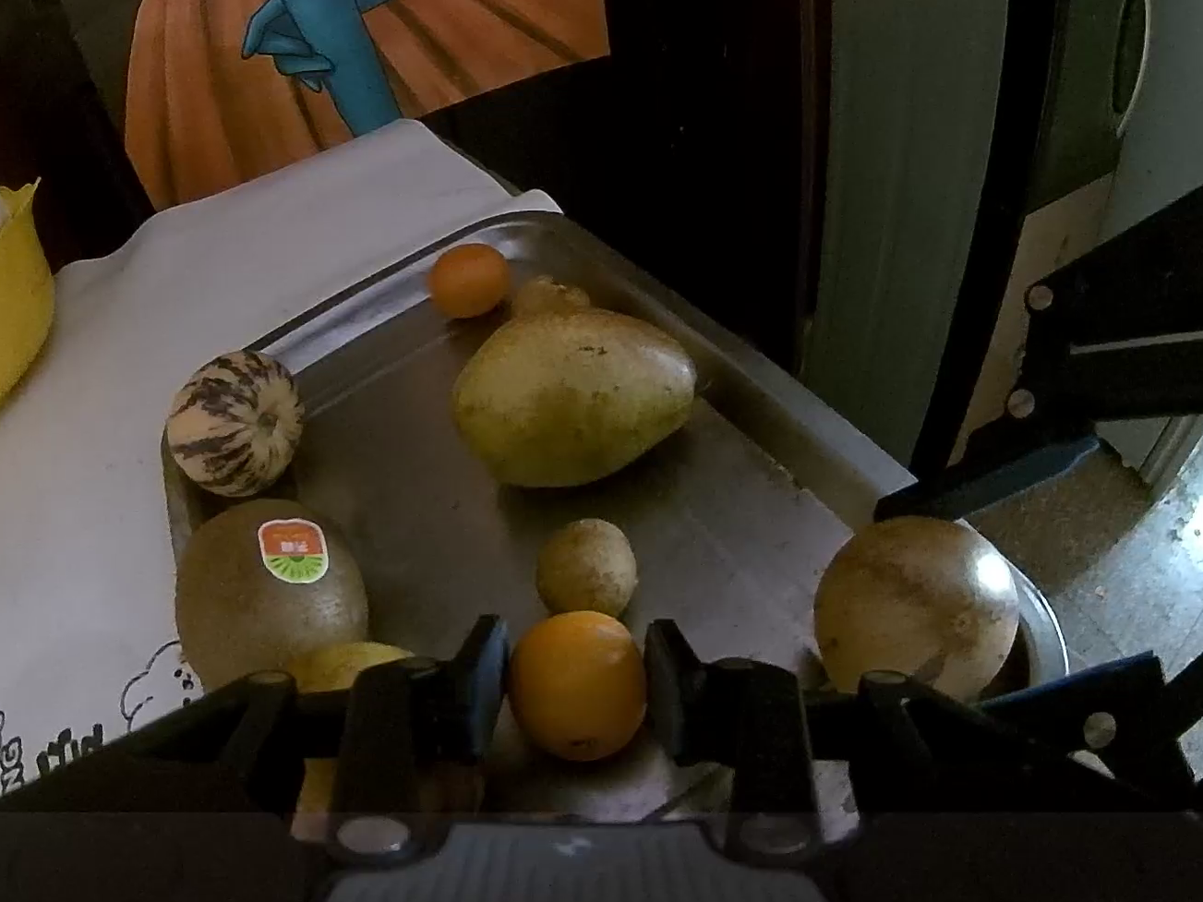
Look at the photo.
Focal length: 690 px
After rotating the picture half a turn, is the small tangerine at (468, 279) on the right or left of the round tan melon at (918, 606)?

right

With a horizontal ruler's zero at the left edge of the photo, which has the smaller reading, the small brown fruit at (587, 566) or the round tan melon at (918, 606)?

the small brown fruit

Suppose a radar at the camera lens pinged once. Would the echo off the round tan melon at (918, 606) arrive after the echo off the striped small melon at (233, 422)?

no

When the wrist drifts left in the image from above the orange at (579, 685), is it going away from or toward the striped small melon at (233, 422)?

toward

